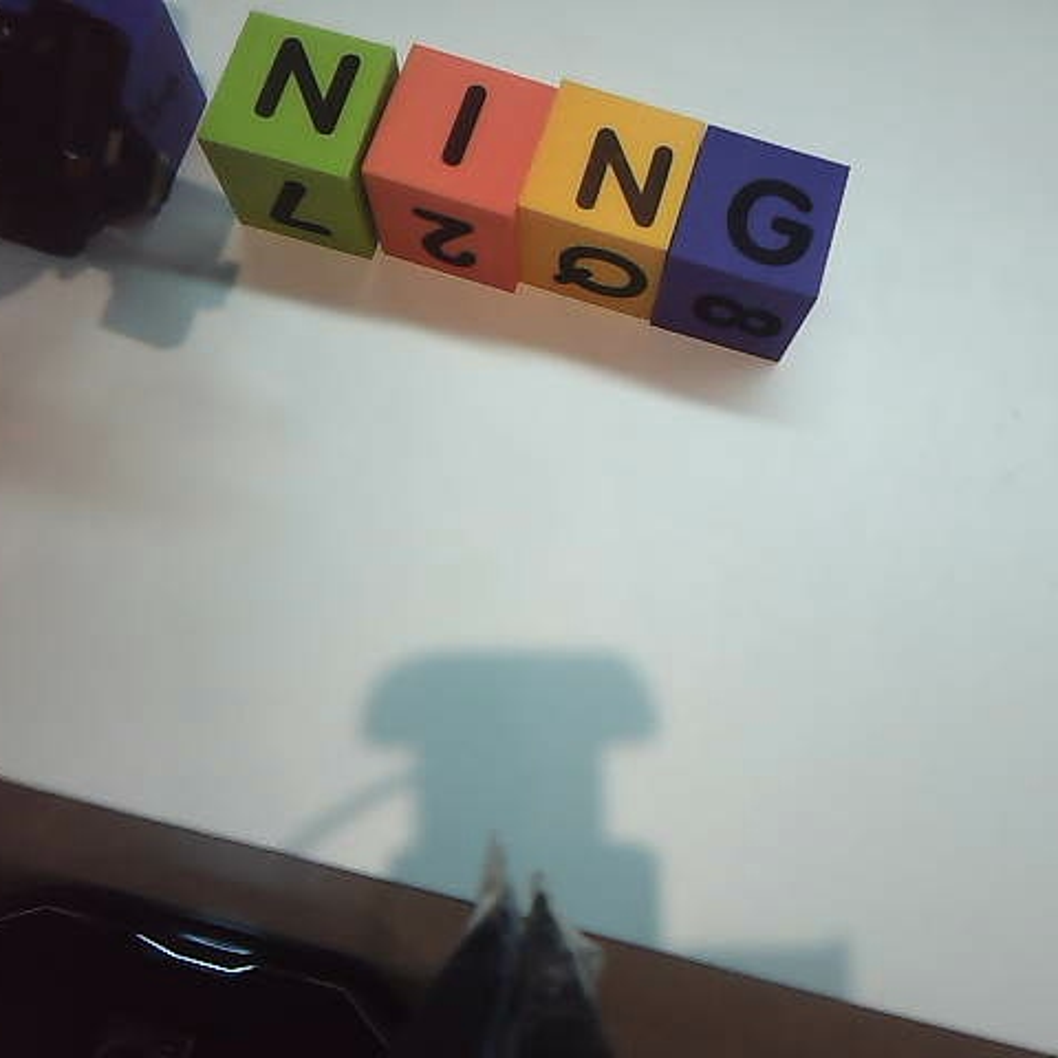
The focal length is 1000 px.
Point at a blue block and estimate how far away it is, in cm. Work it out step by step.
Pixel: (750, 243)
Edges: (721, 345), (780, 149)
Size in pixels = √((780 − 721)² + (345 − 149)²) = 205 px
True size ≈ 7.0 cm
Depth = focal length × true size / size in pixels = 1000 × 7.0 / 205 = 34.1 cm
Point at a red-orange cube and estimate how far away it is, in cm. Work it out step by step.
Pixel: (448, 164)
Edges: (427, 266), (488, 66)
Size in pixels = √((488 − 427)² + (266 − 66)²) = 209 px
True size ≈ 7.1 cm
Depth = focal length × true size / size in pixels = 1000 × 7.1 / 209 = 34.0 cm
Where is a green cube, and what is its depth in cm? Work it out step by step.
Pixel: (300, 100)
Edges: (208, 108), (364, 148)
Size in pixels = √((364 − 208)² + (148 − 108)²) = 161 px
True size ≈ 5.1 cm
Depth = focal length × true size / size in pixels = 1000 × 5.1 / 161 = 31.7 cm
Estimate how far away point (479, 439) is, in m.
0.358
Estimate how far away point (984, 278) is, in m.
0.394
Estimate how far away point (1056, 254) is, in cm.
40.0
